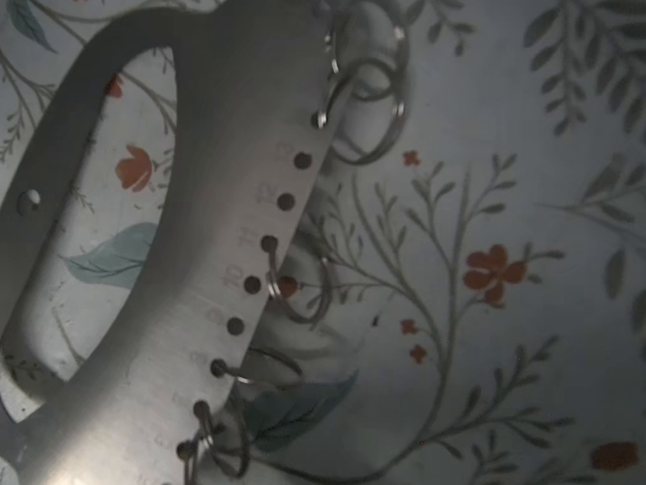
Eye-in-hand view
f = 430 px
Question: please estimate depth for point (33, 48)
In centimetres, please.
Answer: around 11.5 centimetres

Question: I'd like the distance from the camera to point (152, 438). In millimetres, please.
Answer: around 106 millimetres

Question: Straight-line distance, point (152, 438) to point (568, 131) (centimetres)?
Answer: around 12.5 centimetres

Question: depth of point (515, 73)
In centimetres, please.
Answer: around 12.7 centimetres

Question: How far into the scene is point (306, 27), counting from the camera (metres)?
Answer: around 0.119 metres

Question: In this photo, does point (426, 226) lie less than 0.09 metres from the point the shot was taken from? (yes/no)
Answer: no

